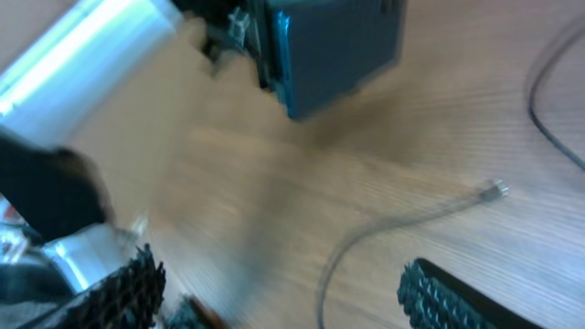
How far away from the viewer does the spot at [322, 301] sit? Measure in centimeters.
41.0 centimeters from the camera.
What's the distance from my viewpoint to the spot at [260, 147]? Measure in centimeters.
It's roughly 63.9 centimeters from the lens.
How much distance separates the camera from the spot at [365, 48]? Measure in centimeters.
Maybe 25.7 centimeters.
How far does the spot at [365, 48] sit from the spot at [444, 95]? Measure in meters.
Roughly 0.209 meters.
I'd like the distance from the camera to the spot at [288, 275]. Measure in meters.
Maybe 0.465 meters.
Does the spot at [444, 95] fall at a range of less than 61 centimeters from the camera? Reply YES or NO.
YES
